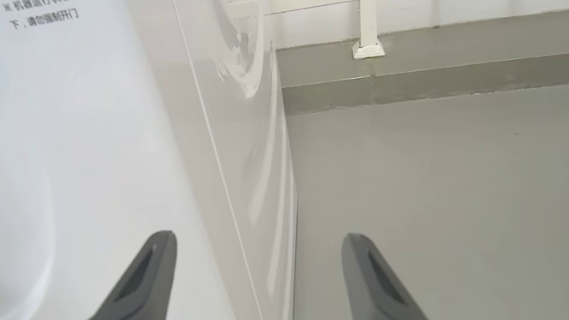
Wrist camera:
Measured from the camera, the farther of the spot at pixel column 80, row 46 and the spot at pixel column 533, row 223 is the spot at pixel column 533, row 223.
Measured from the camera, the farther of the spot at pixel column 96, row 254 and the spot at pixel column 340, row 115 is the spot at pixel column 340, row 115.
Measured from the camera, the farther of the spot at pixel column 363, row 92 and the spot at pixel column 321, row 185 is the spot at pixel column 363, row 92.
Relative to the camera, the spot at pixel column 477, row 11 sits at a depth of 105 centimeters.
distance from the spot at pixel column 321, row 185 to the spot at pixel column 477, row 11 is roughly 63 centimeters
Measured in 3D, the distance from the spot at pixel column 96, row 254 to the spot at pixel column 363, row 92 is 82 centimeters.
